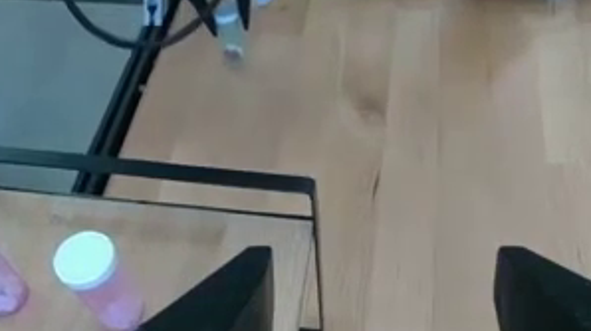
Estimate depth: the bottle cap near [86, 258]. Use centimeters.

28.3

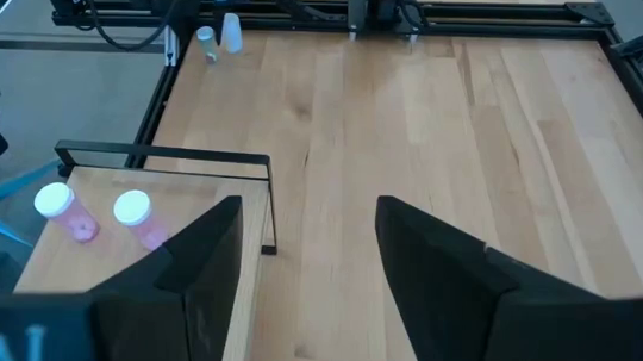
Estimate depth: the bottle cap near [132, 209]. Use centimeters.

28.3

